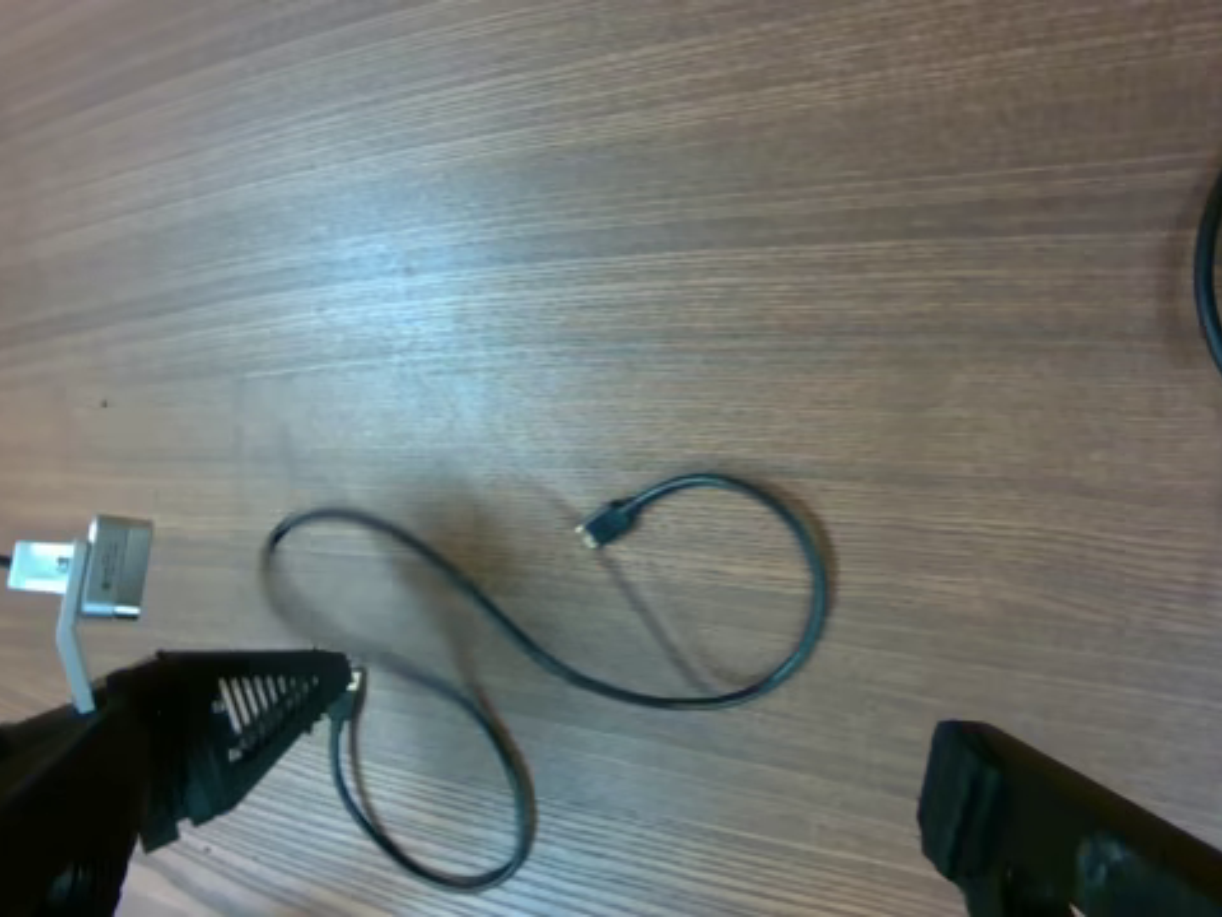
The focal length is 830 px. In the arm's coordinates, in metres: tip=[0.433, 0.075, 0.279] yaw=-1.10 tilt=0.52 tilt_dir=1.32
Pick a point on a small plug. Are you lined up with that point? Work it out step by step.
Small plug: pixel (614, 518)
Going straight down, the gripper lands at: (814, 483)
Offset right in the image ≈ -0.091 m
Offset up in the image ≈ -0.021 m
Image right, in the arm's axes = (cos(yaw), sin(yaw)) = (cos(-1.10), sin(-1.10)) = (0.454, -0.891)
Image up, in the arm's axes = (-sin(yaw), cos(yaw)) = (0.891, 0.454)
Move = offset right · image right + offset up · image up = -0.091 · (0.454, -0.891) + (-0.021) · (0.891, 0.454) = (-0.060, 0.072) m
New position = tip + move = (0.433, 0.075) + (-0.060, 0.072) = (0.373, 0.147) m
Distance to move = √((-0.060)² + 0.072²) = 0.094 m
Lined up (within 0.02 m)? 0.094 ≥ 0.02, so no
